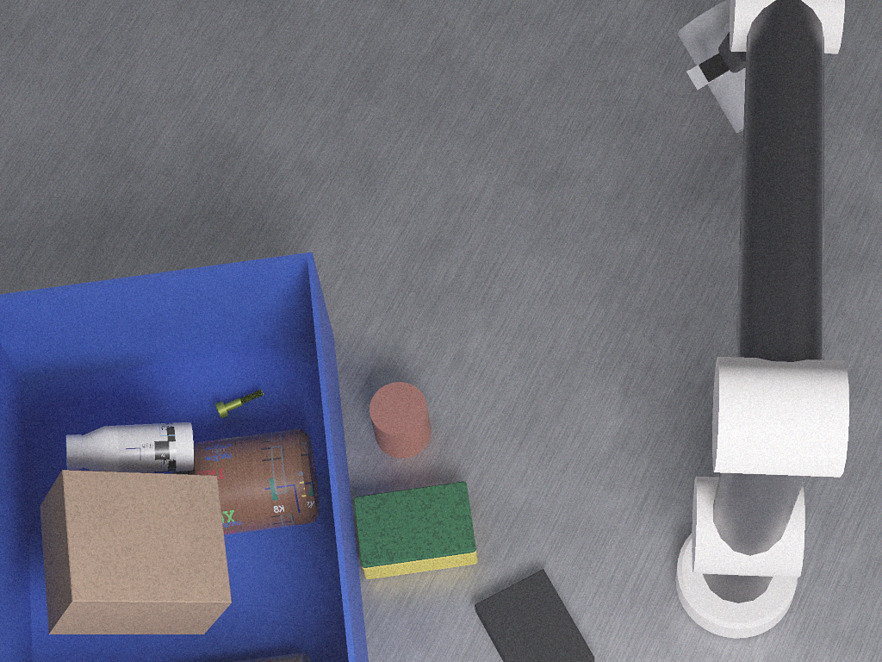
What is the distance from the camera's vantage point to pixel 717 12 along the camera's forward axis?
186.4cm

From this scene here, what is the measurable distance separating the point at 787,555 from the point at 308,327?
1.670ft

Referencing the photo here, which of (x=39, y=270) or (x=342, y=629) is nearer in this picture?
(x=342, y=629)

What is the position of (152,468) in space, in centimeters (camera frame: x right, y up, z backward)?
(-24.8, -11.8, -171.5)

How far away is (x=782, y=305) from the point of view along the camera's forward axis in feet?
4.546

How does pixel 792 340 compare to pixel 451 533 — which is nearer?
pixel 792 340

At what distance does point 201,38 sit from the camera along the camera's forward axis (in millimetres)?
2043

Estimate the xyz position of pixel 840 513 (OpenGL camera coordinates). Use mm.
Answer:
(356, -162, -1778)

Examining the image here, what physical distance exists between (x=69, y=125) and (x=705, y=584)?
791mm

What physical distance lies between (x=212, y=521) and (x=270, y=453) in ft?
0.345

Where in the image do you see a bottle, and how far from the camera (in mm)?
(133,448), 1704 mm

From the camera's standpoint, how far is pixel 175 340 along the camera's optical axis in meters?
1.841

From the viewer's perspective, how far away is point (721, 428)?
1329 mm

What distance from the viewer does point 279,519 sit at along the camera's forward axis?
5.743ft

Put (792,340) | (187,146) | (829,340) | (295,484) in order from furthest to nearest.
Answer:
1. (187,146)
2. (829,340)
3. (295,484)
4. (792,340)

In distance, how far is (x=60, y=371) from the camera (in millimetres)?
1870

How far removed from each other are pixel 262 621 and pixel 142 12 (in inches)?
26.53

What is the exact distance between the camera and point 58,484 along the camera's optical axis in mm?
1636

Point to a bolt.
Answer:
(236,403)
